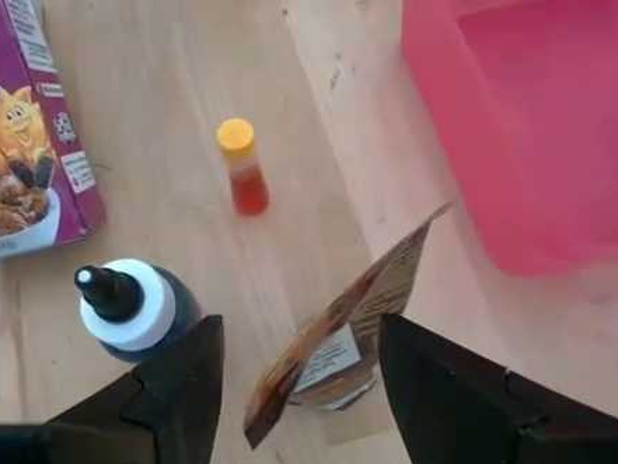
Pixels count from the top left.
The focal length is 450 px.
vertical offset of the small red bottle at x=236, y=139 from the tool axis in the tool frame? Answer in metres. Move 0.034 m up.
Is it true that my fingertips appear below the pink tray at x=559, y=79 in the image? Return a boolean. True.
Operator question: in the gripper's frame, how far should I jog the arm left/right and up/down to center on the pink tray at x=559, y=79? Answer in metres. It's 0.163 m right and 0.059 m up in the gripper's frame.
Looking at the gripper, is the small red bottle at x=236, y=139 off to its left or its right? Left, that's it.
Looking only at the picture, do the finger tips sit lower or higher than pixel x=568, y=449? In the picture, the finger tips appear higher than pixel x=568, y=449.
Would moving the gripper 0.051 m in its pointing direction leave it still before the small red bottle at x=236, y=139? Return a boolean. True
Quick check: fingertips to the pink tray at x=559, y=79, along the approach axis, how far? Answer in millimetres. About 181 mm, forward only.
